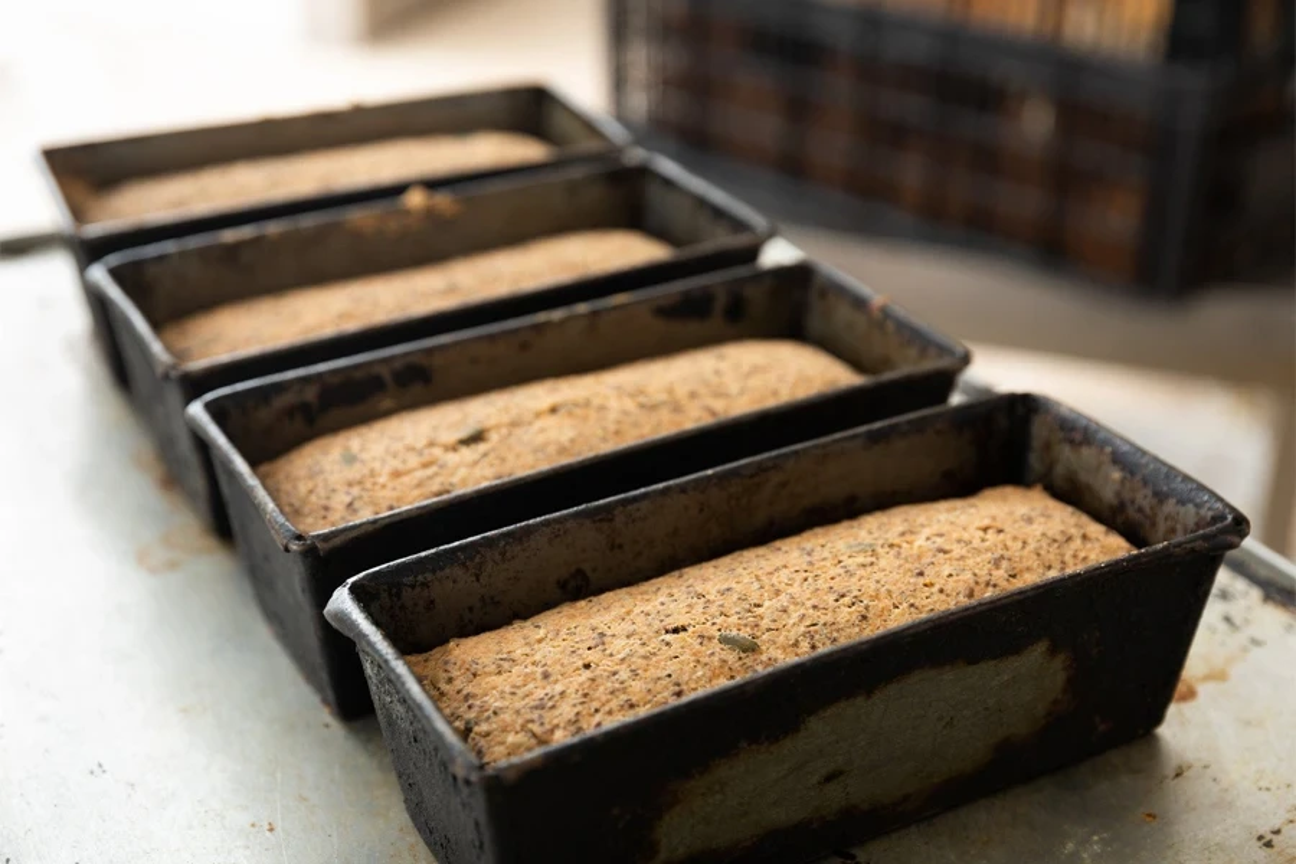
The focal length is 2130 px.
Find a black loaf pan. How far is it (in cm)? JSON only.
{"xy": [558, 488], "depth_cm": 71.4}
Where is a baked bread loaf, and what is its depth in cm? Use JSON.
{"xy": [746, 614], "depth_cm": 66.4}
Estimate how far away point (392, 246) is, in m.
0.939
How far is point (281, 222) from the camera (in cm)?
91.9
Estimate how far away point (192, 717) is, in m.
0.727
